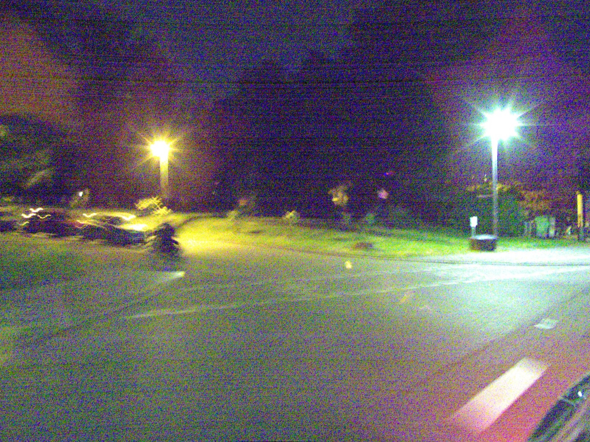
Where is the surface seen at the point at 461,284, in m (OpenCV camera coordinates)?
(3.80, 1.39, 8.62)

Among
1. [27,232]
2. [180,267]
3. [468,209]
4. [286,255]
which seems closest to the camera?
[180,267]

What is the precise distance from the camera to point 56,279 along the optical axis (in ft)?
26.7

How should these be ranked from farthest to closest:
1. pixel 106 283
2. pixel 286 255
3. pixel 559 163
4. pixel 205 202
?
1. pixel 205 202
2. pixel 559 163
3. pixel 286 255
4. pixel 106 283

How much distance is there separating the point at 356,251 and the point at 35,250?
11.7 meters

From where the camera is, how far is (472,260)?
42.3ft

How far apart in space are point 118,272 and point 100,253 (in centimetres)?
418

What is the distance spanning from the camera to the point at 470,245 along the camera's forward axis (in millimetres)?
18540

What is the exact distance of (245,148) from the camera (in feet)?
110

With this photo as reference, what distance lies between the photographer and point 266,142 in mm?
31419

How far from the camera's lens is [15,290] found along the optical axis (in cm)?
696

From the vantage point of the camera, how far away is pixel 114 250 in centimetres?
1351

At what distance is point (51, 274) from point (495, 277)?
10951 millimetres

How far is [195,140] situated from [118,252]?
39.5 metres

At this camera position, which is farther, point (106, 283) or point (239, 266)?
point (239, 266)

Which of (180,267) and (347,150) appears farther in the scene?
(347,150)

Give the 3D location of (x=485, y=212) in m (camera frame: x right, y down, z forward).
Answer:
(14.62, -0.62, 28.92)

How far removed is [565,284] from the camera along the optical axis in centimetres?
876

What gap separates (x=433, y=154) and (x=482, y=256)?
13458 millimetres

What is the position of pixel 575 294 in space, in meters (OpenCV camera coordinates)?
(5.54, 1.41, 7.57)

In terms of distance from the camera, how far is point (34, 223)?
19.2m

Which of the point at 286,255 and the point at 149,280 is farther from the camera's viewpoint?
the point at 286,255

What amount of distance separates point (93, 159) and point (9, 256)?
3413 cm
